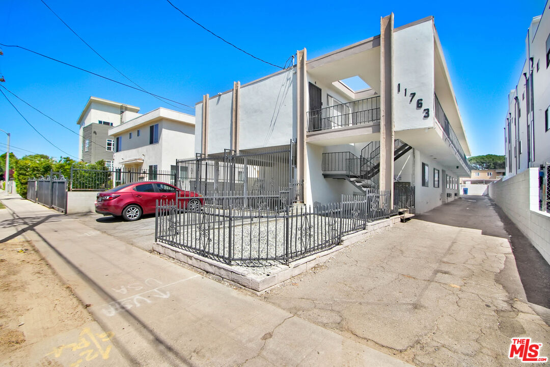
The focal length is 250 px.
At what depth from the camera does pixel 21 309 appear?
328 centimetres

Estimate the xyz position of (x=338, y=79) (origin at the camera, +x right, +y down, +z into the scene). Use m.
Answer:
(3.34, -5.45, 13.12)

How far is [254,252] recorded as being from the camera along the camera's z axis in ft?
17.3

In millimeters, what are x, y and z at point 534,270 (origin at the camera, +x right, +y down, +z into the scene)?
(5082, 1697, 4875)

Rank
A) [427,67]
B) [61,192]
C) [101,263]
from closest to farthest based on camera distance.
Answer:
1. [101,263]
2. [427,67]
3. [61,192]

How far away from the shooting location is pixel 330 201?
45.0ft

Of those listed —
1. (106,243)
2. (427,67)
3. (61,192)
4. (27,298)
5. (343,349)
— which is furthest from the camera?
(61,192)

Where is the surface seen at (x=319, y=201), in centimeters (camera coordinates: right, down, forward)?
(225, 92, 1273)

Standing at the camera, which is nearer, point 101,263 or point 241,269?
point 241,269

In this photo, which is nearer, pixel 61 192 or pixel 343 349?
pixel 343 349

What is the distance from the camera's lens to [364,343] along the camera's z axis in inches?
104

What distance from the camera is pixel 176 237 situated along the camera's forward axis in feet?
18.5

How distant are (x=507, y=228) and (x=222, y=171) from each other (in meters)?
13.0

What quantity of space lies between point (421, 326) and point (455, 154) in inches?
653

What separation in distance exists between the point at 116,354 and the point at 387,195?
9.23 meters

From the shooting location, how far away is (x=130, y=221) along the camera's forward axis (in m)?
9.88

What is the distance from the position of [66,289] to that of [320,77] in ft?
40.9

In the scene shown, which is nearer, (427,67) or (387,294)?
(387,294)

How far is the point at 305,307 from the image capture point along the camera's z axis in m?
3.40

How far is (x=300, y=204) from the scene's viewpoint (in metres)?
11.5

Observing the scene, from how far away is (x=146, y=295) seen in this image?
12.0 feet

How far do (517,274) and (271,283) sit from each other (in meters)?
4.66

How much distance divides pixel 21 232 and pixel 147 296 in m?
7.43
